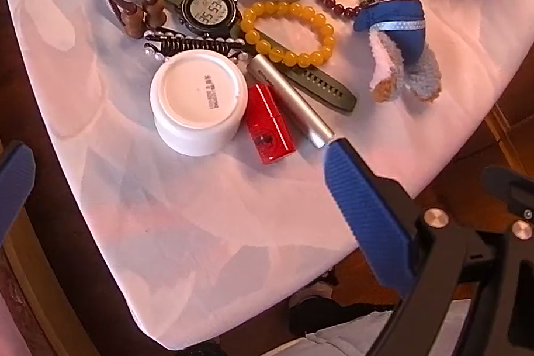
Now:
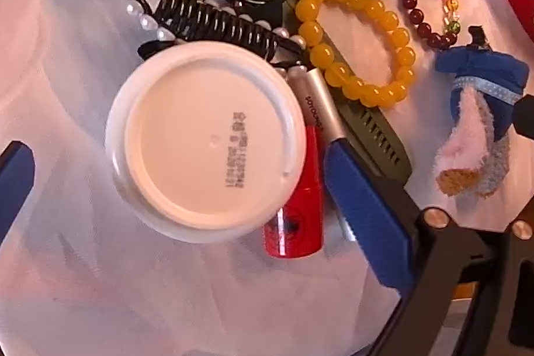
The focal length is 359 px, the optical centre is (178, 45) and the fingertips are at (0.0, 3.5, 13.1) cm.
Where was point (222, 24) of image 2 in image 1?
[196, 45]
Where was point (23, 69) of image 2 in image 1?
[98, 102]
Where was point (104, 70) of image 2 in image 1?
[142, 90]
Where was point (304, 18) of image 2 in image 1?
[246, 29]
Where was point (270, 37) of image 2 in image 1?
[223, 44]
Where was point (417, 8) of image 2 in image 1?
out of view
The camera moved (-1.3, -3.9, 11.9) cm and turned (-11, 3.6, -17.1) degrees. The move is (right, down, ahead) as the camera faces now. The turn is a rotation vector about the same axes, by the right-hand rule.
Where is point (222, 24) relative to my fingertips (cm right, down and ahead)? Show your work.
In image 1: (196, 45)
Lens distortion: small
Corrected for the turn = (196, 45) rotated by (11, -3.6, 17.1) degrees = (183, -22)
Disparity in y = -22 - 24 = -46 px
Pixels from centre = -22 - 45 = -67 px
Depth = (focal length × move down - pixels from centre × move ahead) / disparity = (359 × (-3.9) - (-67) × 11.9) / (-46) = (-1400.1 - (-797.3)) / (-46) = -602.8 / (-46) = 13.1 cm
Right of the camera = (x - centre x) × depth / focal length = (222 - 178) × 13.1 / 359 = 1.6 cm
Down from the camera = (y - centre y) × depth / focal length = (24 - 45) × 13.1 / 359 = -0.8 cm
Offset = (right, down, depth) - fingertips = (1.6, -0.8, 13.1) - (0.0, 3.5, 13.1) = (1.6, -4.3, 0.0) cm
Is that point where the fingertips would close? no
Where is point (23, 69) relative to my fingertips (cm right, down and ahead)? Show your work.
In image 1: (98, 102)
Lens distortion: large, but it mostly cancels out here
Corrected for the turn = (98, 102) rotated by (11, -3.6, 17.1) degrees = (72, 4)
Disparity in y = 4 - 69 = -65 px
Pixels from centre = 4 - 45 = -41 px
Depth = (focal length × move down - pixels from centre × move ahead) / disparity = (359 × (-3.9) - (-41) × 11.9) / (-65) = (-1400.1 - (-487.9)) / (-65) = -912.2 / (-65) = 14.0 cm
Right of the camera ≈ -6.4 cm
Down from the camera ≈ 1.0 cm
Offset = (right, down, depth) - fingertips = (-6.4, 1.0, 14.0) - (0.0, 3.5, 13.1) = (-6.4, -2.5, 0.9) cm
Is that point where the fingertips would close? no
